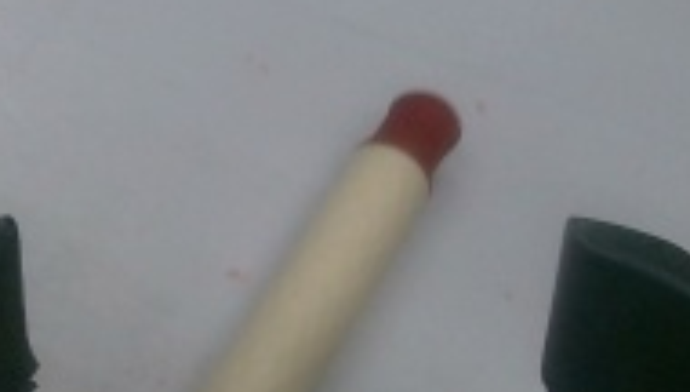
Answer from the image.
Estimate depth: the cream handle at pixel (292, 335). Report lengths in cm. I'd estimate 18.3 cm.
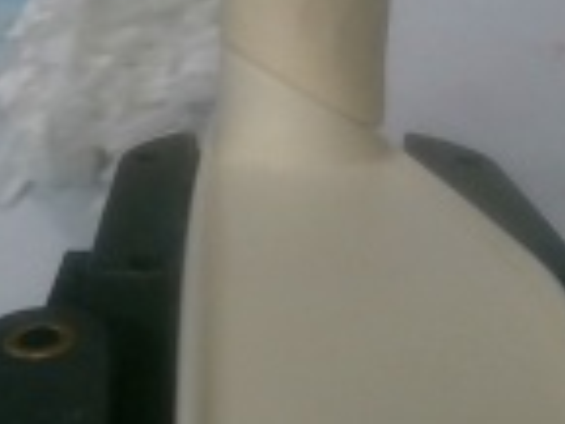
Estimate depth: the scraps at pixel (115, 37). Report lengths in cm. I'd estimate 25.3 cm.
